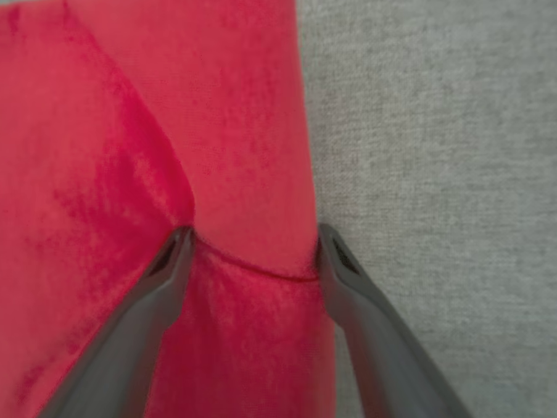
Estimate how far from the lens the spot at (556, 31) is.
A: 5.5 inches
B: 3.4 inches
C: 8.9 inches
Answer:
B
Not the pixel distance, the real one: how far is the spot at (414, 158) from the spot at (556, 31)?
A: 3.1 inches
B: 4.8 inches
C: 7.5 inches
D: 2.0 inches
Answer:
D
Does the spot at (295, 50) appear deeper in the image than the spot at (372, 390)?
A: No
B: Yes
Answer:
B
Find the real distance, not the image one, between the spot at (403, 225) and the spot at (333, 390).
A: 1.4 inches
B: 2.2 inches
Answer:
B
